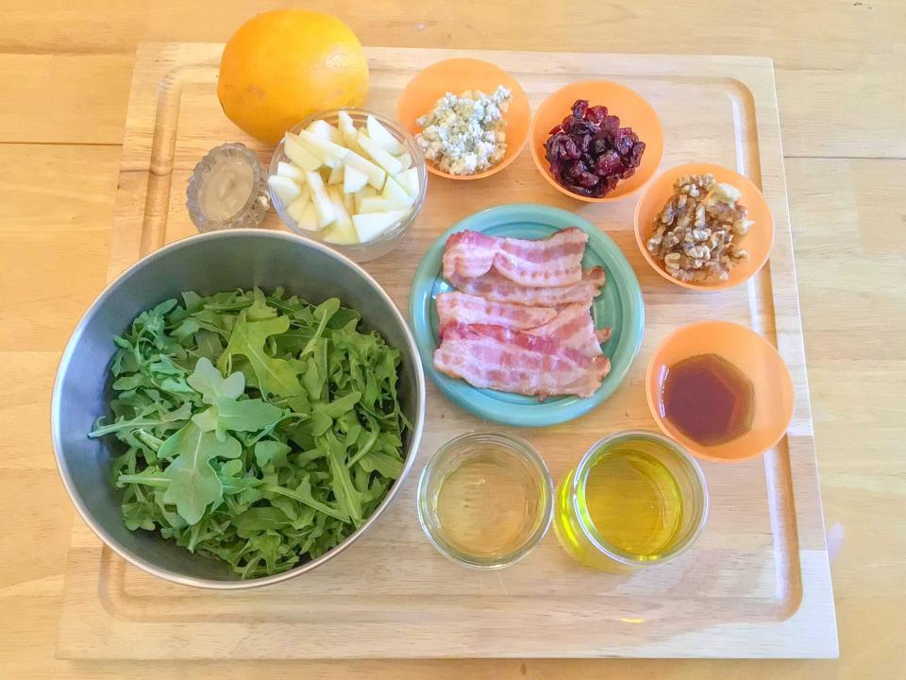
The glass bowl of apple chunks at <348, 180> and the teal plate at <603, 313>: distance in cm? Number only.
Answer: 18.3
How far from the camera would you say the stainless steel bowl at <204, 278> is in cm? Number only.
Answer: 56.0
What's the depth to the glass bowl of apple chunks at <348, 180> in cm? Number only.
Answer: 58.2
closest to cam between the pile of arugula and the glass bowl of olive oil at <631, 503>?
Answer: pile of arugula
